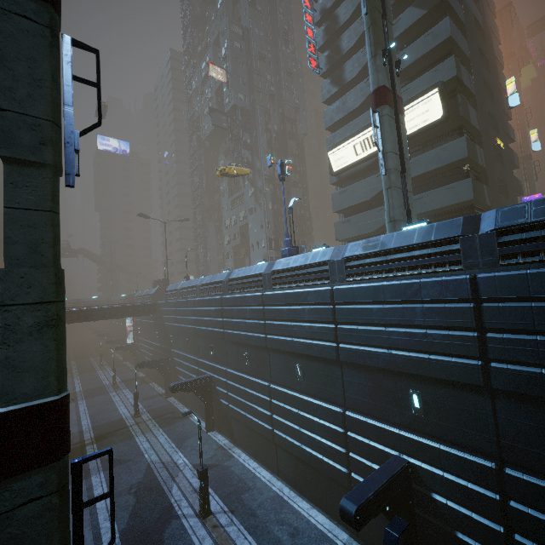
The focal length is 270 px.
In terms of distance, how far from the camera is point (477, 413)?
9062 mm

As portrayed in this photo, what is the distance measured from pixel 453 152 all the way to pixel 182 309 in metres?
28.4

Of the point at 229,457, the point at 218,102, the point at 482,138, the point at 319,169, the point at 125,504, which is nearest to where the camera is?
the point at 125,504

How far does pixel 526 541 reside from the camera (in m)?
8.02

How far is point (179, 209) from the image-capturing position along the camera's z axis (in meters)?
72.5

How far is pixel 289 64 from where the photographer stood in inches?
1957

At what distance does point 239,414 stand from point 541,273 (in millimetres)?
19860

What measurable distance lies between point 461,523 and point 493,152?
86.3 ft

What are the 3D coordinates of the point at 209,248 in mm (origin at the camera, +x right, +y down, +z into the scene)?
(-12688, -4854, 54500)

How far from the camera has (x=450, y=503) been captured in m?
9.59

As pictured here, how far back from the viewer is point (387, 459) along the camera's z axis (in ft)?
37.4

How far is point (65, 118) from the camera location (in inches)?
230

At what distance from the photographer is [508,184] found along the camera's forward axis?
25312 millimetres

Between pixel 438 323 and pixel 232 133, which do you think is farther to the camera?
pixel 232 133

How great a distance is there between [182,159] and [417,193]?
67977mm

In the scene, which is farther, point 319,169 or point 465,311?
point 319,169

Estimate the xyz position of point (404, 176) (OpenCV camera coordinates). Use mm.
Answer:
(6967, -5073, 14430)

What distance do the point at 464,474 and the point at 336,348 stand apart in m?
6.22

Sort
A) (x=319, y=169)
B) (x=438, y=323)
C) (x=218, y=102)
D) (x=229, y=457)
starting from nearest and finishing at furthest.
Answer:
(x=438, y=323), (x=229, y=457), (x=218, y=102), (x=319, y=169)

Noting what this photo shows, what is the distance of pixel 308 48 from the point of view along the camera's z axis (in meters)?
27.9

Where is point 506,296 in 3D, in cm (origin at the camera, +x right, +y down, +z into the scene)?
(708, 74, 826)

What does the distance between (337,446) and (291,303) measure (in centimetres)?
756

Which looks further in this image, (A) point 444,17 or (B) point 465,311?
(A) point 444,17
